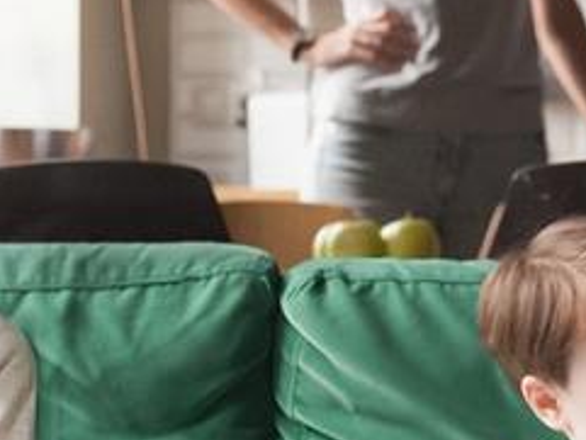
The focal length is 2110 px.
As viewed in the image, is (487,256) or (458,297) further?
(487,256)

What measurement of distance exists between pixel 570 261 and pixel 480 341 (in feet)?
0.43

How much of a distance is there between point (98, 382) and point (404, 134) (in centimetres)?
111

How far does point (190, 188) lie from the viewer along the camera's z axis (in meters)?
2.55

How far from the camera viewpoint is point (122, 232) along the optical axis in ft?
8.32

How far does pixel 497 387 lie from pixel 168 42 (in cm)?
389

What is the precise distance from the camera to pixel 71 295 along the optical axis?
6.01 ft

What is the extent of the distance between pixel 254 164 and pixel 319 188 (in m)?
2.39

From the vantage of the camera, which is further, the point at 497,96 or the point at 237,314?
the point at 497,96

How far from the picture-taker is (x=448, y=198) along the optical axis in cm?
282

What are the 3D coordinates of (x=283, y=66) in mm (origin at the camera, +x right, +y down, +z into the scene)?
(-24, -395, 5443)

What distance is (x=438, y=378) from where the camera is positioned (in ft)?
5.76

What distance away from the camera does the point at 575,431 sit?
5.45ft

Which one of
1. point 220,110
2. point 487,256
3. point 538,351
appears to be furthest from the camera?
point 220,110

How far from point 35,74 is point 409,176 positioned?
2.47 meters

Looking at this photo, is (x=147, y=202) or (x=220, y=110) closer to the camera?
(x=147, y=202)

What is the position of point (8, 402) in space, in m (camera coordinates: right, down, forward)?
(-0.22, 0.14, 1.63)

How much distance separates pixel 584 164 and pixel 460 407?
629mm

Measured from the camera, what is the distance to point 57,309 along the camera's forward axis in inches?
71.7

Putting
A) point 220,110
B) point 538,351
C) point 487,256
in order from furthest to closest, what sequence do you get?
point 220,110 > point 487,256 > point 538,351

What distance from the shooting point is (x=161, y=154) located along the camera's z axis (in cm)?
558

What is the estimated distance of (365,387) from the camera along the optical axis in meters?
1.77

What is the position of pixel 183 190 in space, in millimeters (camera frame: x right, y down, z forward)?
(-131, -35, 2544)
